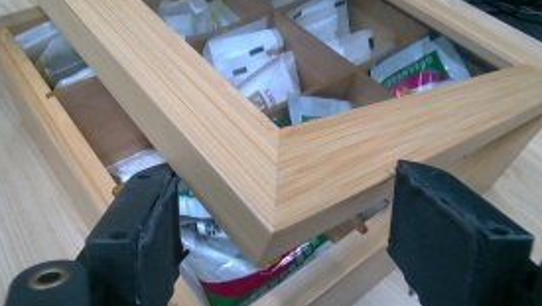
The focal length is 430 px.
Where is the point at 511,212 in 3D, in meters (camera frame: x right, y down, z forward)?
(0.153, 0.038, 0.278)

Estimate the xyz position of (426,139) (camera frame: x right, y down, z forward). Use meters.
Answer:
(0.049, -0.004, 0.139)

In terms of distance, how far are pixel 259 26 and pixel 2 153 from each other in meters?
0.181

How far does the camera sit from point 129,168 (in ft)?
0.831

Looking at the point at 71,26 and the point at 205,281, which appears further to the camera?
the point at 205,281

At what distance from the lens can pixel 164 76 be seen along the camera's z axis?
11.8cm

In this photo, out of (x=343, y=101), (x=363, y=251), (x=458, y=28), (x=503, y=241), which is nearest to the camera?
(x=503, y=241)

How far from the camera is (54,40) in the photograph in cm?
23.7

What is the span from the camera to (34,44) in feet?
0.755

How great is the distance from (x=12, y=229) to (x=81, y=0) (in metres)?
0.153

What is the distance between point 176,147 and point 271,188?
26mm

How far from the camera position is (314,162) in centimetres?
10.3

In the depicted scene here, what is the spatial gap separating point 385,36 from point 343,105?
0.286ft

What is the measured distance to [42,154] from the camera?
266 millimetres

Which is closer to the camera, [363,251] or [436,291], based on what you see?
[436,291]

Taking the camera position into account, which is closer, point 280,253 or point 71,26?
point 280,253

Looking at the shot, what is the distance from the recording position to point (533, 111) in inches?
7.59

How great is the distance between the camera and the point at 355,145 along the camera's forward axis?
11.9 cm

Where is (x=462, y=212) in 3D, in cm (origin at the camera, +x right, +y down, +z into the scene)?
(3.3, 1.0, 7.6)

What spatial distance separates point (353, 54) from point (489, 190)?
0.127 metres

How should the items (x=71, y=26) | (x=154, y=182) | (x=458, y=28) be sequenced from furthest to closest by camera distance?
(x=458, y=28) > (x=71, y=26) > (x=154, y=182)

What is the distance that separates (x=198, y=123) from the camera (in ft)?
0.333

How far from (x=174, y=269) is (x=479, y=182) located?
0.735 ft
